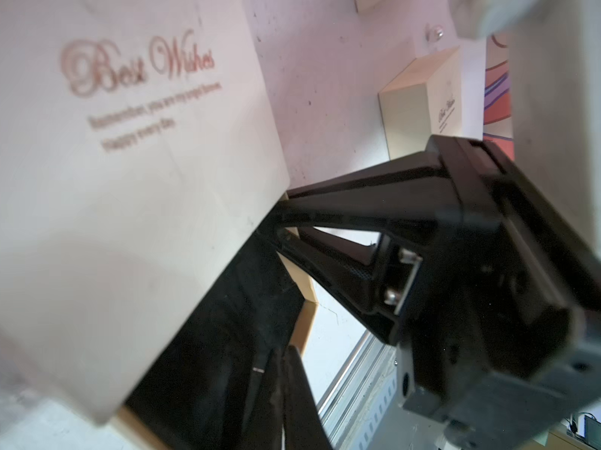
### Identify whichever of the point at (372, 19) and the point at (396, 207) lies farther from the camera. Return JSON.
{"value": "point at (372, 19)"}

### Looking at this photo, is the point at (375, 184) or the point at (543, 92) farther from where the picture was taken? Return JSON.
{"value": "point at (375, 184)"}

### What's the spatial distance between the point at (543, 92) and the point at (167, 219) in centimeters? Return JSON.
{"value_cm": 10.3}

### how far away is the point at (167, 219) from the camera in this shot
Give it in centimeters. Return JSON.
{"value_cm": 6.3}

### how far apart the point at (372, 19) and the point at (396, 207)
Give it in centimeters. Return JSON.
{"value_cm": 17.3}

### Please tell me whether the point at (259, 88) or the point at (153, 83) is farther from the camera. Return JSON.
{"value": "point at (259, 88)"}

### Find the distance between the point at (153, 83) and the point at (375, 184). Give it in centimeters. Return JSON.
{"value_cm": 8.2}

